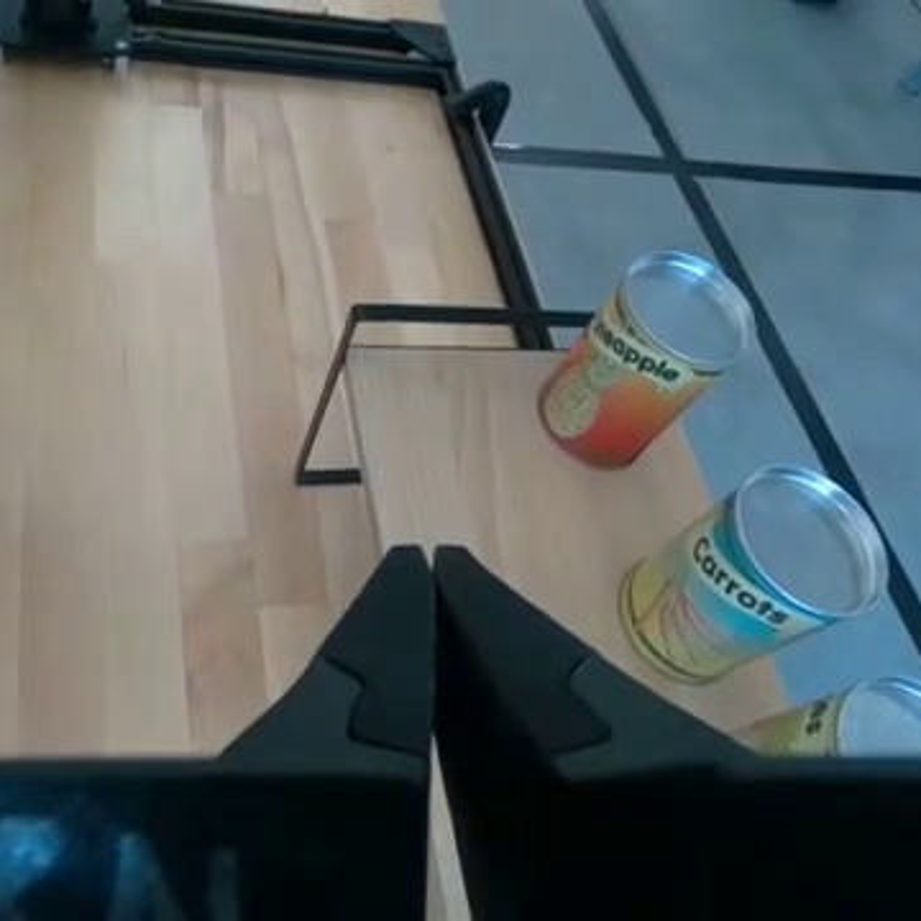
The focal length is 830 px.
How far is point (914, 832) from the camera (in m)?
0.034
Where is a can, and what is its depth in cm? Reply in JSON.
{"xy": [666, 336], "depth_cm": 38.0}
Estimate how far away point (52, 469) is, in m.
0.541
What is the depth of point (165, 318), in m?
0.623
